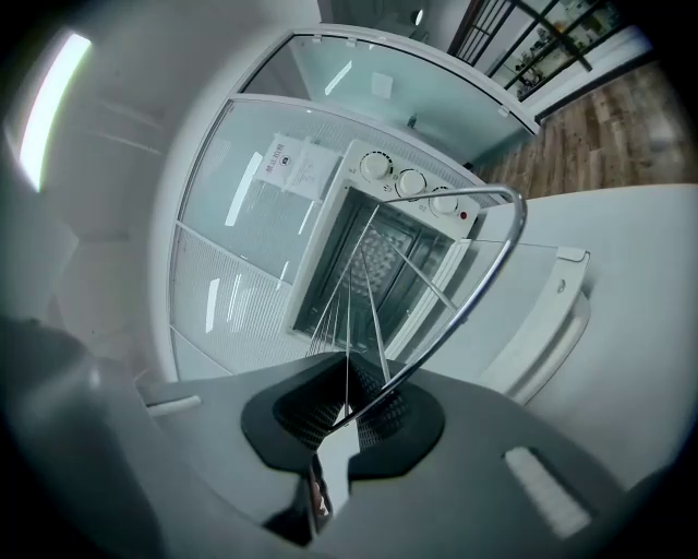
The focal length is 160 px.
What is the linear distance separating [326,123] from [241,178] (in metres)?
0.624

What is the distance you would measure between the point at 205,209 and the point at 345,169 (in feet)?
4.117

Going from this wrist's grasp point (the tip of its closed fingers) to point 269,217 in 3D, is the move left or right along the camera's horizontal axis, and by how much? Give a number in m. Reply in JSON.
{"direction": "left", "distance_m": 0.468}

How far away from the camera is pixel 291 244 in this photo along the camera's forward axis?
3.024 feet

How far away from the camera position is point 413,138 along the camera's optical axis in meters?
0.743

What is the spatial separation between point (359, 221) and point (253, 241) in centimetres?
78.2

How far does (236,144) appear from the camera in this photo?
80.8cm

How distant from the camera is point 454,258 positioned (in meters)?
0.249

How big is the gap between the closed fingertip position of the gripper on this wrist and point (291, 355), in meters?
1.181

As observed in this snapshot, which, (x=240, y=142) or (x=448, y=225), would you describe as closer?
(x=448, y=225)

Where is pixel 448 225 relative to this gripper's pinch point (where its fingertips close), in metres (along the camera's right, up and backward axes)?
(0.171, 0.132, -0.138)

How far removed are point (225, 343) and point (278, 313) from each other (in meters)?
0.651

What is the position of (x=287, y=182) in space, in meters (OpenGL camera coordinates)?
(-0.358, 0.517, -0.843)

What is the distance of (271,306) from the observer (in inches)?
39.66

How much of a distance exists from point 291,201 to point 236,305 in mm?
812

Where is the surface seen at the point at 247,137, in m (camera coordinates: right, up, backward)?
(-0.679, 0.899, -0.794)

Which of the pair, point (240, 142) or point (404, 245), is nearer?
point (404, 245)

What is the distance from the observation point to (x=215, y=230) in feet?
3.060

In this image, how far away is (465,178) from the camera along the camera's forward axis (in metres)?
0.780

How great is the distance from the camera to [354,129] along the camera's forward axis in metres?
0.768

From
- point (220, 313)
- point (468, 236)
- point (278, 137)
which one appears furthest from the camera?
point (220, 313)

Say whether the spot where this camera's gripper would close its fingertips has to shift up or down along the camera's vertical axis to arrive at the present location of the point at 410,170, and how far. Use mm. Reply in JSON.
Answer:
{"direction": "up", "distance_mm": 206}

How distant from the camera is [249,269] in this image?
3.171 feet

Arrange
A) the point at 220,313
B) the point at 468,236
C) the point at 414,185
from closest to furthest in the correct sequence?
1. the point at 414,185
2. the point at 468,236
3. the point at 220,313

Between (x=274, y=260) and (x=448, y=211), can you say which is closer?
(x=448, y=211)

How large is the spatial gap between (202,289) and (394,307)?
54.93 inches

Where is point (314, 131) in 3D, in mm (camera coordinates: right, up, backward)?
(-206, 829, -779)
